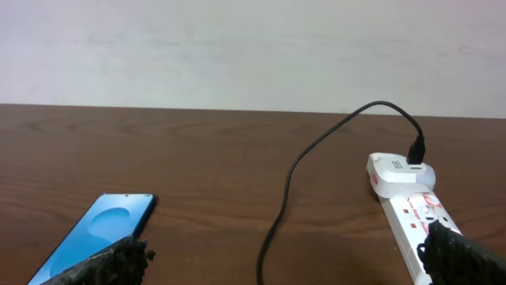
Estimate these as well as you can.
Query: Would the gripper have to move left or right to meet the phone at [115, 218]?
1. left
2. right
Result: 1.
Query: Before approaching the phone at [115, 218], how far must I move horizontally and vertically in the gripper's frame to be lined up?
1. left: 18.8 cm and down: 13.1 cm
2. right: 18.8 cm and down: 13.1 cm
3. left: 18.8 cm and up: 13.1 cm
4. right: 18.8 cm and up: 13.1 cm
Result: 1.
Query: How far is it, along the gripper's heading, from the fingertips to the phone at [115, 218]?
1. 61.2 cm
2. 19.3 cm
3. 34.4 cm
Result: 2.
